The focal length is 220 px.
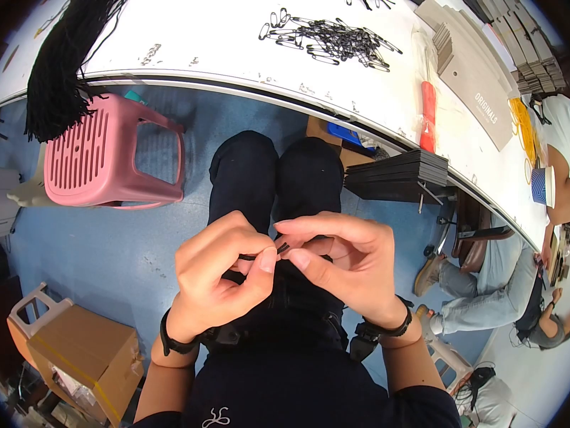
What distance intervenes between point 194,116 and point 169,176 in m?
0.266

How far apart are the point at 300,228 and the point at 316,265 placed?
0.091ft

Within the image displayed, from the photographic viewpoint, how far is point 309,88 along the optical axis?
0.120 meters

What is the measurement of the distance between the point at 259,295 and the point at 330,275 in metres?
0.050

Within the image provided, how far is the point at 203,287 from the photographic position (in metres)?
0.126

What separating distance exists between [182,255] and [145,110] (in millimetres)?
559

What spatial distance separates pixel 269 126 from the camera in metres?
0.846

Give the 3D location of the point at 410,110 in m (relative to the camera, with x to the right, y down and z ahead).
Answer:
(0.093, -0.077, 0.131)

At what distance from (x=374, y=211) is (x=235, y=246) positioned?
931 mm

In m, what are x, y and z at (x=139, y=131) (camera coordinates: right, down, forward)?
(-0.611, -0.357, 0.728)

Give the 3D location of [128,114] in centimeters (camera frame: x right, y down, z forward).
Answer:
(-36.7, -24.0, 38.0)

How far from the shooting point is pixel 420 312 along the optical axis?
78.6 cm

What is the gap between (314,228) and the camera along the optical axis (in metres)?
0.148

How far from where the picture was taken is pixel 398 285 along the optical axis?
1045 millimetres

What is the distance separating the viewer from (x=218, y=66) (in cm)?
10.9

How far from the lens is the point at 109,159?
346 mm

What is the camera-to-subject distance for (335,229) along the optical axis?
149 mm
